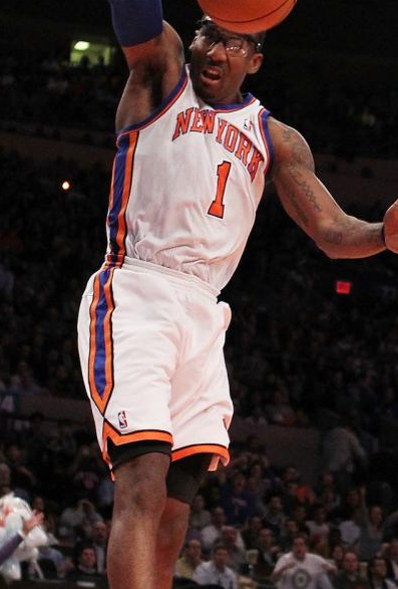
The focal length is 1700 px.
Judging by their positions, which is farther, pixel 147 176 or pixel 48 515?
pixel 48 515

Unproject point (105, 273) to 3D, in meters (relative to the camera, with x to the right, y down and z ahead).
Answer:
(-0.27, -0.06, 4.99)

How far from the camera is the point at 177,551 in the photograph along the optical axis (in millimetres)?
4954

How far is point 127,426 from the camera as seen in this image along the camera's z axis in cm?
469

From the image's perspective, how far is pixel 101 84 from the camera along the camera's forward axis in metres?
29.6

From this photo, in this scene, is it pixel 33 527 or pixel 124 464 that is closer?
pixel 124 464

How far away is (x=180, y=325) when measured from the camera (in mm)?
4882

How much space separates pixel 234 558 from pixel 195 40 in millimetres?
12500

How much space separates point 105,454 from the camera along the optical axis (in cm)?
479

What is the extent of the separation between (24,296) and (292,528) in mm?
6212

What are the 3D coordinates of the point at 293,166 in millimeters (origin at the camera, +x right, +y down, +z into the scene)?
(295, -402, 5311)

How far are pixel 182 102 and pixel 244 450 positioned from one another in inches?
660

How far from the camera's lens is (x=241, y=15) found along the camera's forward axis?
4984 millimetres

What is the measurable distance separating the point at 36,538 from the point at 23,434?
19.4 feet

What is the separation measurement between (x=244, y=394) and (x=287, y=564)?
263 inches

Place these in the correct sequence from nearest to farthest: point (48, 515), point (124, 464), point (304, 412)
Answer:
point (124, 464) → point (48, 515) → point (304, 412)

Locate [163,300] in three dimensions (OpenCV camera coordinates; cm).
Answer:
(-10, 2, 488)

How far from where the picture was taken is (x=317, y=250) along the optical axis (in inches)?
1106

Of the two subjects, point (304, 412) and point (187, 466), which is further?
point (304, 412)

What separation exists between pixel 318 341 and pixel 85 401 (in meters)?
4.99

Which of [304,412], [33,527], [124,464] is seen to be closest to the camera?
[124,464]

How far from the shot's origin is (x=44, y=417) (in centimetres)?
2072

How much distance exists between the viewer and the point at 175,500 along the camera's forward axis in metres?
4.92
